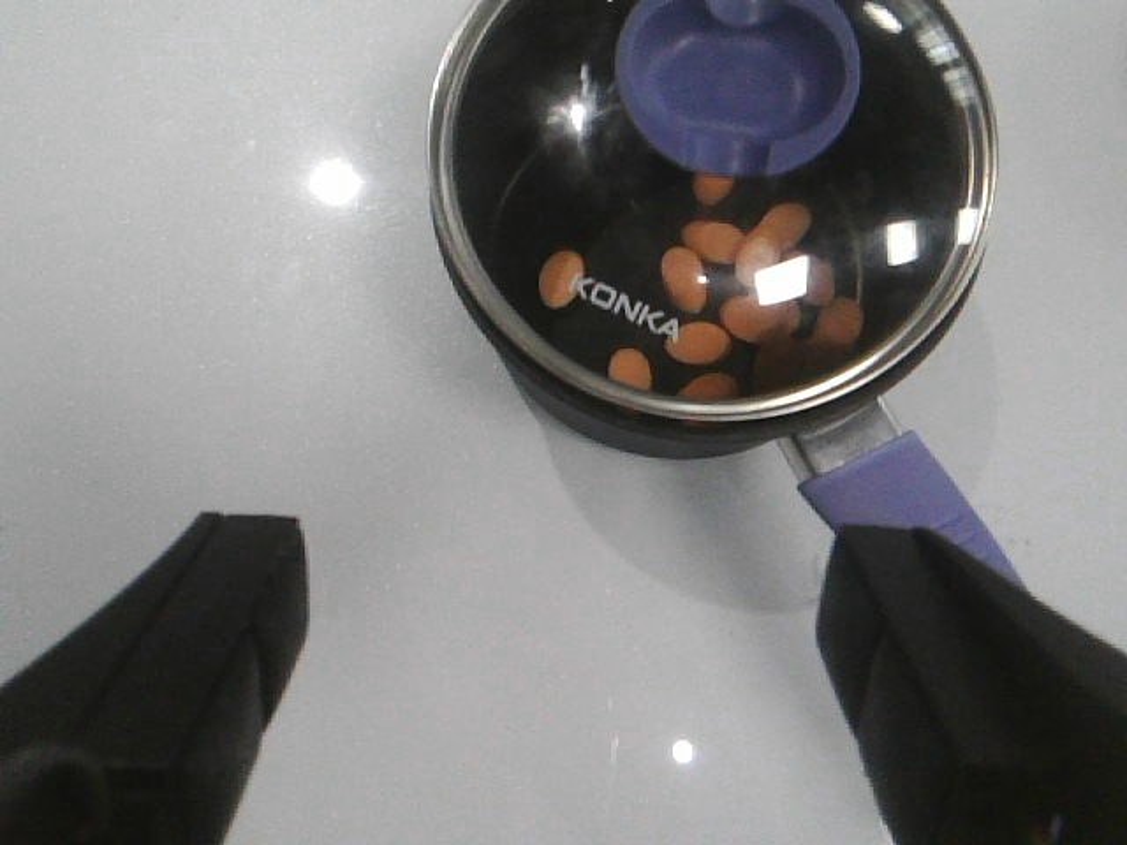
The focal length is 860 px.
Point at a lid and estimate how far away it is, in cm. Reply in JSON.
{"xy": [687, 294], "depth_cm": 33.2}
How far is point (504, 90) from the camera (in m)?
0.274
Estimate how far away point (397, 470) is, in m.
0.338
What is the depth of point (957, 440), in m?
0.337
